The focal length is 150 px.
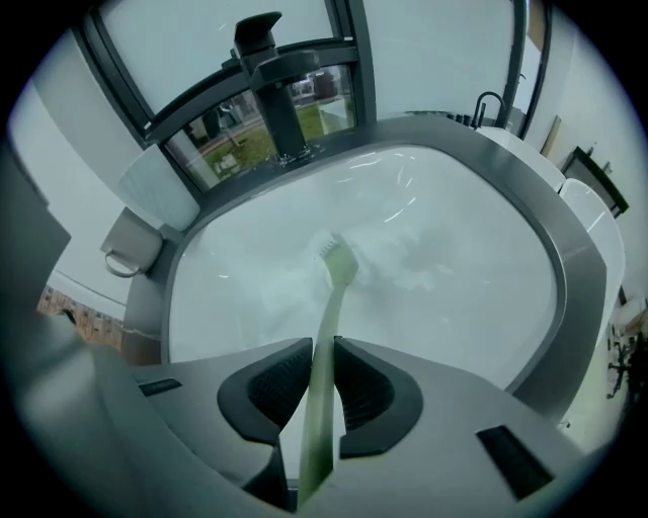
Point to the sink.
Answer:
(472,272)

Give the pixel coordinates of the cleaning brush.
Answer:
(335,266)

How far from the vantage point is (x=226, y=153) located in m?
0.634
